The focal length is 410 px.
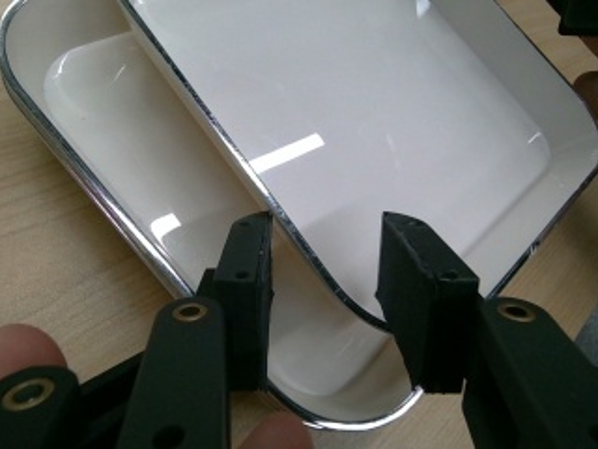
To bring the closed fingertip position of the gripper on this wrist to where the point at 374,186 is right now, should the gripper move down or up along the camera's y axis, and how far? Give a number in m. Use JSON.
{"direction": "up", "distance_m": 0.023}

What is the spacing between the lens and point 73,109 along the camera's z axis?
11.0 centimetres

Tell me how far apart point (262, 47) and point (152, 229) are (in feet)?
0.33

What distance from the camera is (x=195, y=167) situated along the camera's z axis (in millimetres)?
122

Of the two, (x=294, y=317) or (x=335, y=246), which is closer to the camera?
(x=294, y=317)

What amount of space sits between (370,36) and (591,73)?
0.11 metres

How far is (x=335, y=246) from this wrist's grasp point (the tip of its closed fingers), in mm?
29

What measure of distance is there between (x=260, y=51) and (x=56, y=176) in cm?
9.4

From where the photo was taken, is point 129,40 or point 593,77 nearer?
point 129,40

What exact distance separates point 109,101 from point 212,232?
0.162 feet

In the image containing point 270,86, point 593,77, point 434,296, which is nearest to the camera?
point 434,296

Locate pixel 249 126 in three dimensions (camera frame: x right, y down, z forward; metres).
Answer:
(-0.018, -0.036, 0.149)

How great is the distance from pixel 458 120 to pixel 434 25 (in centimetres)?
5.9

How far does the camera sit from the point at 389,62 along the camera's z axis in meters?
0.19

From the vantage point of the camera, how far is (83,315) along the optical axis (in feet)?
0.34

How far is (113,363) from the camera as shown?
0.10 meters

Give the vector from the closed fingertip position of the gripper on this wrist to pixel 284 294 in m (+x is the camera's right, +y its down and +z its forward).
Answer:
(-0.012, 0.013, 0.004)

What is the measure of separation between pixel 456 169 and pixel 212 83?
114 millimetres

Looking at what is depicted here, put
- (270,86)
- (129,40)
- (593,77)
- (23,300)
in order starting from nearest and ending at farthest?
(23,300), (129,40), (270,86), (593,77)

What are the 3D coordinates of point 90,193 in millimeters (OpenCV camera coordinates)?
(-45, -7, 87)

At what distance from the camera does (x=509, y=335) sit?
62mm

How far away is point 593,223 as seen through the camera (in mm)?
226

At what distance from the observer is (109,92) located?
11.9cm

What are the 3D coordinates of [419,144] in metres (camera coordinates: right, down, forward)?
(0.054, -0.036, 0.183)

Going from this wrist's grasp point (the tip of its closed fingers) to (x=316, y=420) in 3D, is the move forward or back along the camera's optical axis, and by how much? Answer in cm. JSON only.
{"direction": "back", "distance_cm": 2.9}

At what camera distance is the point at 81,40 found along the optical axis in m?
0.12

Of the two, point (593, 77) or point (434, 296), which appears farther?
point (593, 77)
